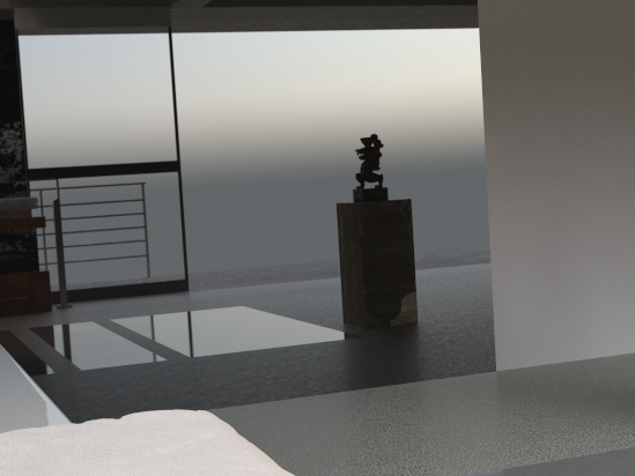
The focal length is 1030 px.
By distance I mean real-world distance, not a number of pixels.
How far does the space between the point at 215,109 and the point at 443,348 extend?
134 cm

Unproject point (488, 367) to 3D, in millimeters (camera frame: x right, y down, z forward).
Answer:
(693, 531, 4267)

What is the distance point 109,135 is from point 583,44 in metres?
2.05

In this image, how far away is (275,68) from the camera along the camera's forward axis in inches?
152

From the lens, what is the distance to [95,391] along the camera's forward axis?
142 inches

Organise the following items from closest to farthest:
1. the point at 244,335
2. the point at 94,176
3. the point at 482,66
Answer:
1. the point at 94,176
2. the point at 244,335
3. the point at 482,66

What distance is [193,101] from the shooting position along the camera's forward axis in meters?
3.74

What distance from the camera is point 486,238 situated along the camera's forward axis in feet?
13.9

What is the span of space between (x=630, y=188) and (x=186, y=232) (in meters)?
1.98

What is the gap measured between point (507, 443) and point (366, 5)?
5.86ft

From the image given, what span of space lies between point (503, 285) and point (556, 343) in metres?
0.36

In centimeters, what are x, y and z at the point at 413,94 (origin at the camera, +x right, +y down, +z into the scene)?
(37, -57, 410)

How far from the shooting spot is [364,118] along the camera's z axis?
13.2 feet

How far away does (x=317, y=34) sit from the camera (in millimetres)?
3928

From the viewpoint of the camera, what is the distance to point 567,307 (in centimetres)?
441

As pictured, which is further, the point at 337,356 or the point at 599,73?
the point at 599,73

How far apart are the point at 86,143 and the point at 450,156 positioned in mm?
1468

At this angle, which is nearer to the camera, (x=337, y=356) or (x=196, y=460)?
(x=196, y=460)

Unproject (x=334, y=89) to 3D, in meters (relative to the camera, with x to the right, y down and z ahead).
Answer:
(0.06, -0.57, 3.96)

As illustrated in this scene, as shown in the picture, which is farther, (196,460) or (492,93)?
(492,93)

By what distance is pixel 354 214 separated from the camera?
4008mm

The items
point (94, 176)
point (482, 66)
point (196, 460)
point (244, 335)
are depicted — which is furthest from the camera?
point (482, 66)

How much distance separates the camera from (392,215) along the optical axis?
4075 millimetres
